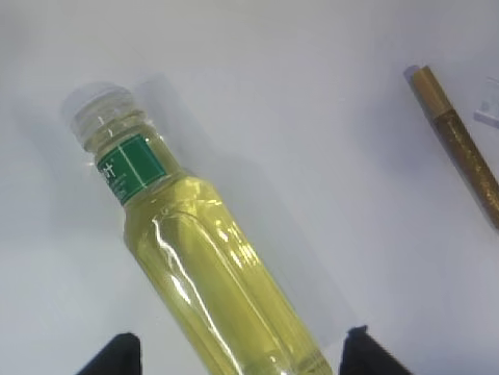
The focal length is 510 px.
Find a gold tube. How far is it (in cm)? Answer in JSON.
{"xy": [446, 120], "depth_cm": 32.8}
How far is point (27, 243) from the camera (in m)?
0.328
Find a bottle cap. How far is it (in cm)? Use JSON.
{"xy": [93, 104], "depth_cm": 29.1}
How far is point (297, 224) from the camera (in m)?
0.336
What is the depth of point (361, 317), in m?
0.337
